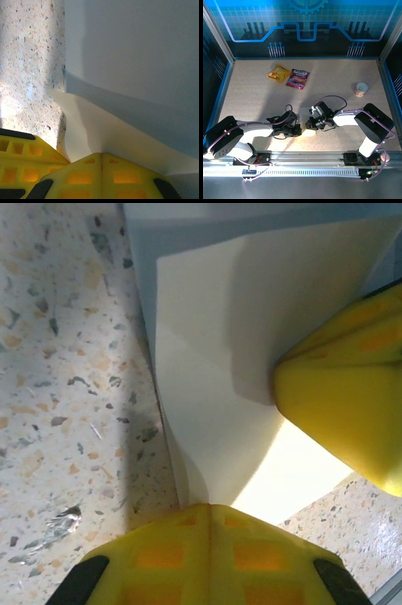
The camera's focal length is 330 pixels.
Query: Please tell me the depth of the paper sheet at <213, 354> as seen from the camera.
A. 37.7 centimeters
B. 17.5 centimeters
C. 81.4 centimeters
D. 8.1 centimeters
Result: D
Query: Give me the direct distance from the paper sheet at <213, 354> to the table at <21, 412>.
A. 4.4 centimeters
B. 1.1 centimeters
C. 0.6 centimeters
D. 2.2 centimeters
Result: A
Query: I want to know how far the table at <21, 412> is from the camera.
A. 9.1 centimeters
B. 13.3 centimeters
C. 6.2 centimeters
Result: C
